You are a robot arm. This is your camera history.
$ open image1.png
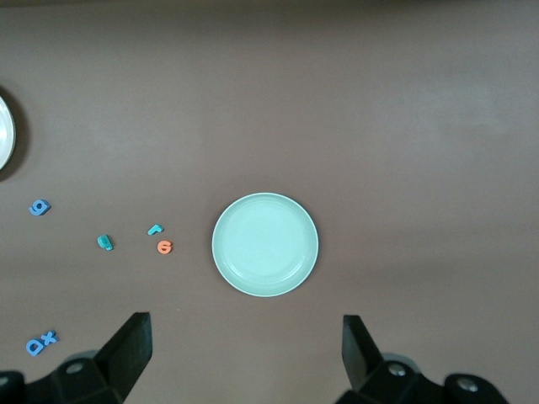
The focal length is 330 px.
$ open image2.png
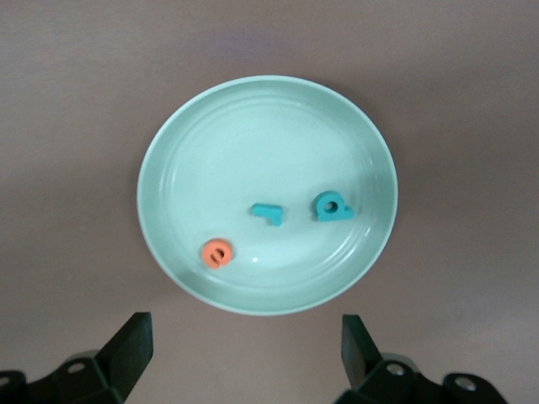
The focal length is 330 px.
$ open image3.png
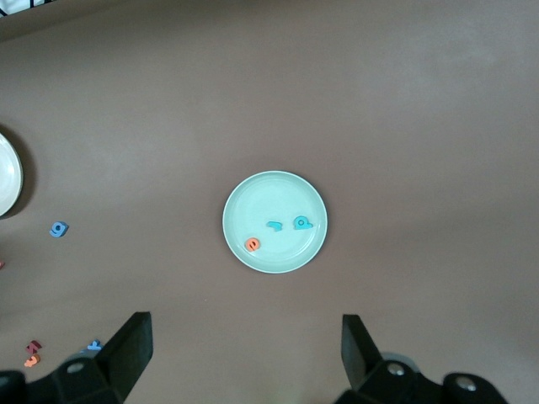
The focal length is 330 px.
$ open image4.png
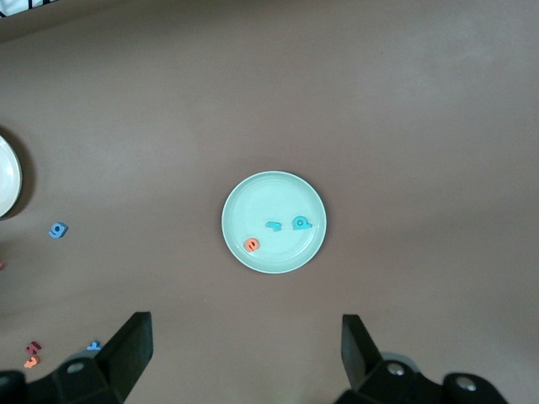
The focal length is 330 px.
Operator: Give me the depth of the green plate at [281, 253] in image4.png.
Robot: Around 649 millimeters.
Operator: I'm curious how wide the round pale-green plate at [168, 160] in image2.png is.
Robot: Around 197 millimeters.
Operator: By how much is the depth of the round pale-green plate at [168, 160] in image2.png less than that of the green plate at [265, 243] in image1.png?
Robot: 385 millimeters.
